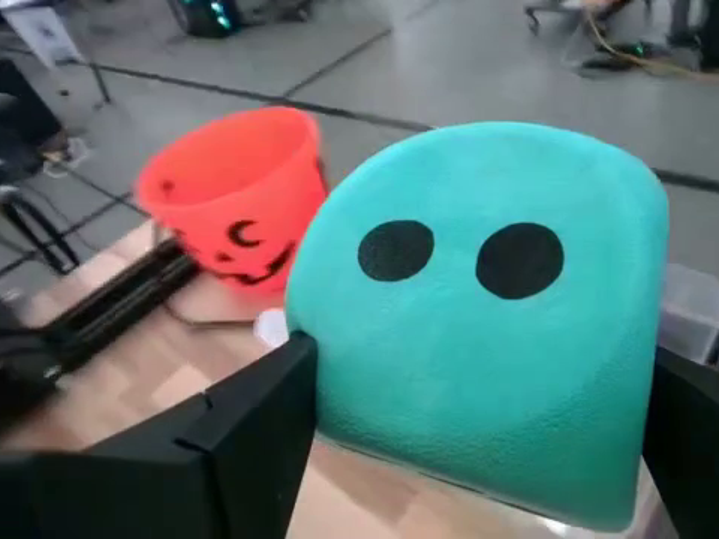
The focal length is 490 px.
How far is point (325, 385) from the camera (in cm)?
9.5
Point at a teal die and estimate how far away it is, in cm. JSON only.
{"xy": [481, 324], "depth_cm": 8.9}
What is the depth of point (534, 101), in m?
2.545
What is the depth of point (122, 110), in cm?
370.2
